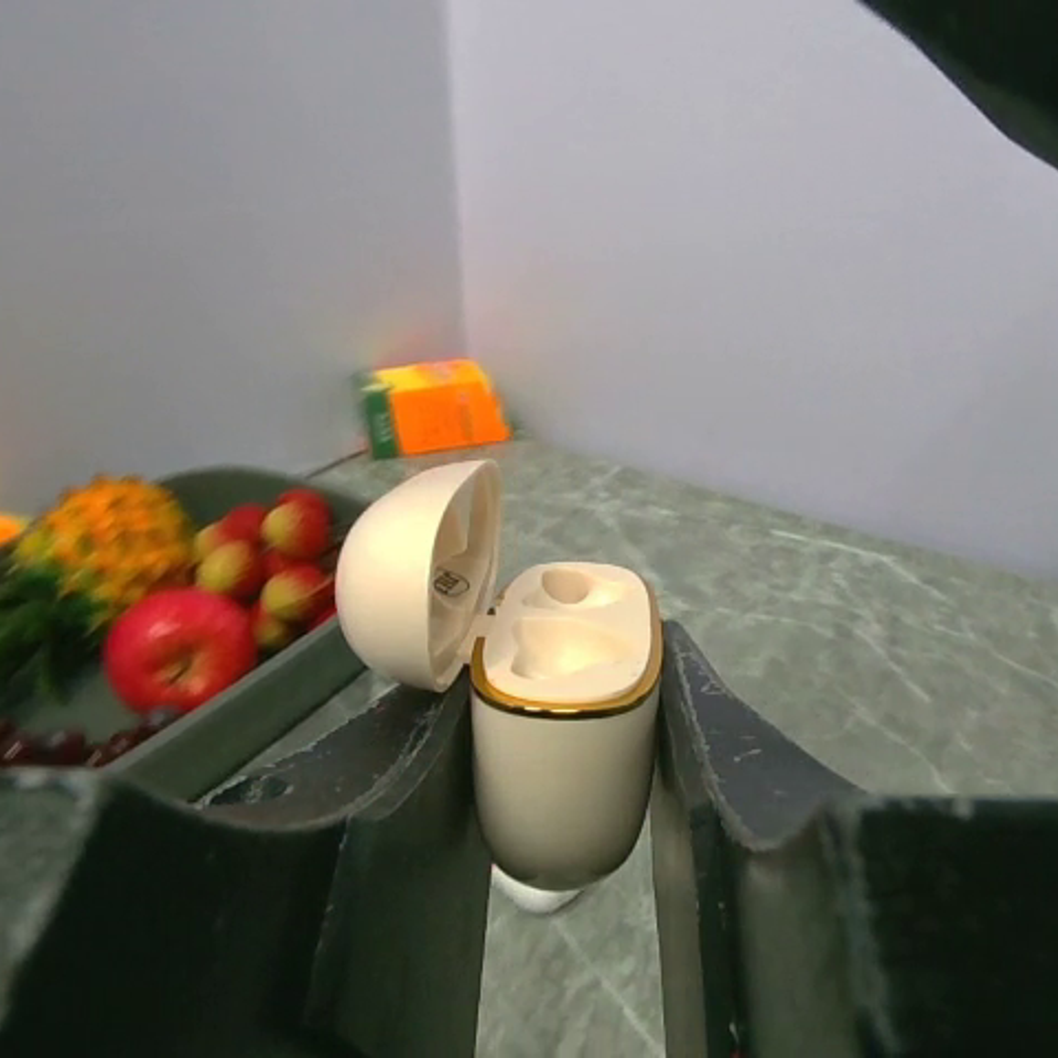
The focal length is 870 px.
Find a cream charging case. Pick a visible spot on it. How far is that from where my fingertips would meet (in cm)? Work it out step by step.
Where the fingertips would meet: at (582, 637), depth ≈ 14.9 cm
Cream charging case: at (563, 649), depth ≈ 11.3 cm
Ahead = object depth - fingertip depth = 11.3 - 14.9 = -3.6 cm
Right of the fingertips ≈ -0.1 cm
Down from the fingertips ≈ -0.3 cm
Straight-line distance = sqrt(ahead^2 + right^2 + down^2) = sqrt((-3.6)^2 + (-0.1)^2 + (-0.3)^2) = 3.6 cm
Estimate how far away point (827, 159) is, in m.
0.662
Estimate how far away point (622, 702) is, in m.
0.100
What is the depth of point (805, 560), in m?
0.684
